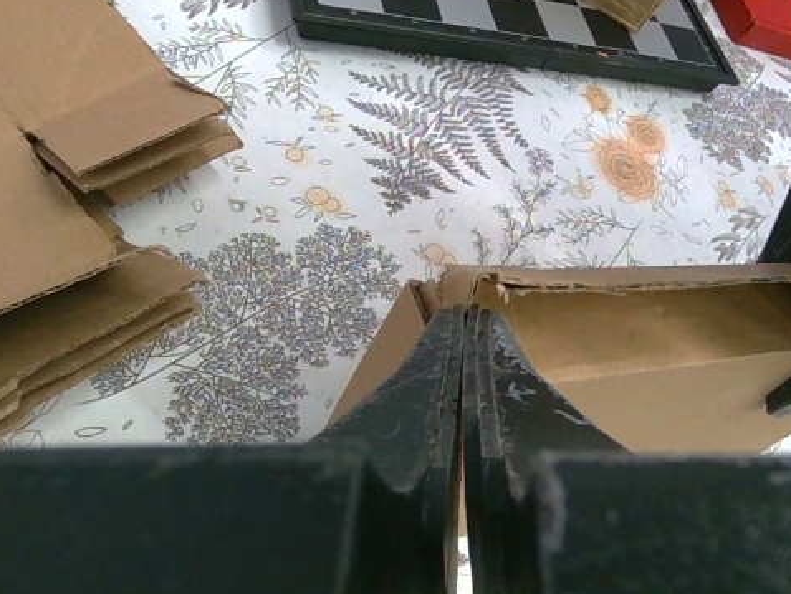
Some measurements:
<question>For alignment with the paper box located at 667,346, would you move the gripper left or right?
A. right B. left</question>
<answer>A</answer>
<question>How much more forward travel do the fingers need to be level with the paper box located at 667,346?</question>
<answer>1.4 centimeters.</answer>
